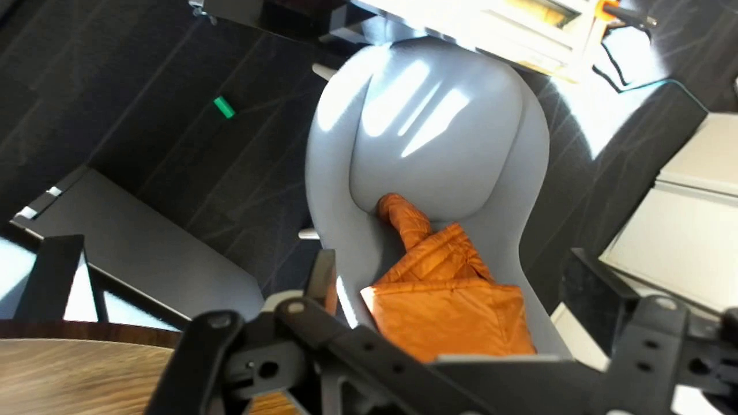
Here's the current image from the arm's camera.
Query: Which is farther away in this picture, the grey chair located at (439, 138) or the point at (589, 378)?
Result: grey chair located at (439, 138)
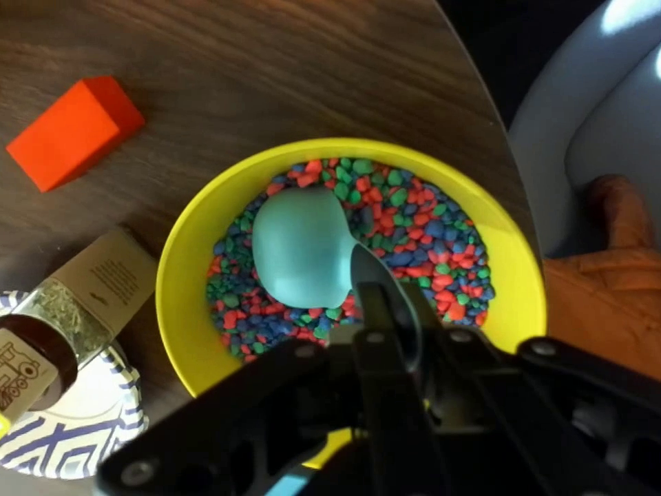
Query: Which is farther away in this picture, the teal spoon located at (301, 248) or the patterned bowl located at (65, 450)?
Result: patterned bowl
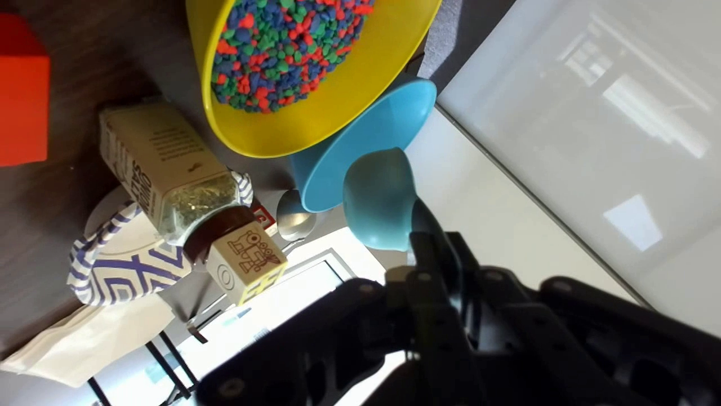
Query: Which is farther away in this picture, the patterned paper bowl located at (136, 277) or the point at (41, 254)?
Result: patterned paper bowl located at (136, 277)
